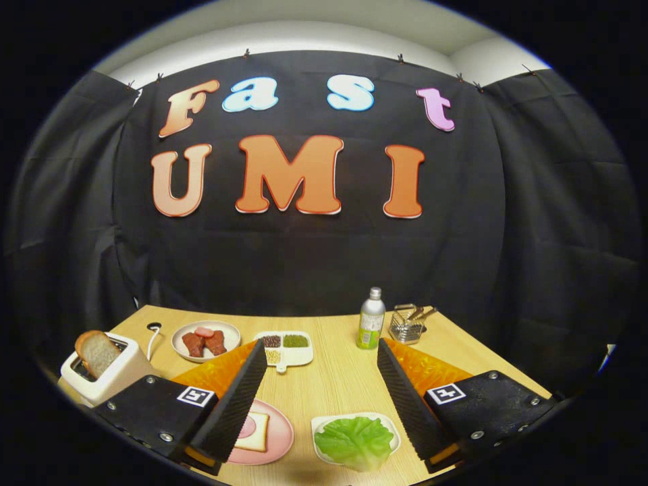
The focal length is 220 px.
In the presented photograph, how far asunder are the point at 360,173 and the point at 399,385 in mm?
738

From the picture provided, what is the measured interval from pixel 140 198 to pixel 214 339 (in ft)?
2.498

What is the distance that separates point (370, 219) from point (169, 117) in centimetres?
101.1

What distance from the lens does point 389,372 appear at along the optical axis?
0.105 metres

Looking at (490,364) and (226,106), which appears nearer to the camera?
(490,364)

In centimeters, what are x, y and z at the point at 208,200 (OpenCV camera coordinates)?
(-42.0, -18.3, 71.6)

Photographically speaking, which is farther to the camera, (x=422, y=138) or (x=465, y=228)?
(x=465, y=228)

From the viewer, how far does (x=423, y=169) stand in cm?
73.4

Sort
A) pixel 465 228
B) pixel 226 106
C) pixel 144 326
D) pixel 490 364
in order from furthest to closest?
pixel 465 228 → pixel 226 106 → pixel 144 326 → pixel 490 364

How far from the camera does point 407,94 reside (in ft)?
2.199

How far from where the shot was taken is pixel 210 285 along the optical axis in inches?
30.51

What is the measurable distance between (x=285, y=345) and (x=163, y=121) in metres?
1.124

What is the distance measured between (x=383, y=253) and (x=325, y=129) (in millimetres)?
556

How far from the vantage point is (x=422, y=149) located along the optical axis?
72.0 centimetres

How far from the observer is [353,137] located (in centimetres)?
69.8

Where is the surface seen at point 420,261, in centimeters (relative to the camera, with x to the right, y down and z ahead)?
(37.5, 7.9, 79.7)

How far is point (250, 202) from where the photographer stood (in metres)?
0.725

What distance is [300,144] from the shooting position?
69.3 centimetres

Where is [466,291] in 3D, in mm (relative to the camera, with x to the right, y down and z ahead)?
(643, 244, 823)

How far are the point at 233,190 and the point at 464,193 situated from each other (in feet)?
2.920

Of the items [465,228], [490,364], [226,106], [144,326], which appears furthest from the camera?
[465,228]

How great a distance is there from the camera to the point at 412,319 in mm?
516

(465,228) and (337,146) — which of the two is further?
(465,228)
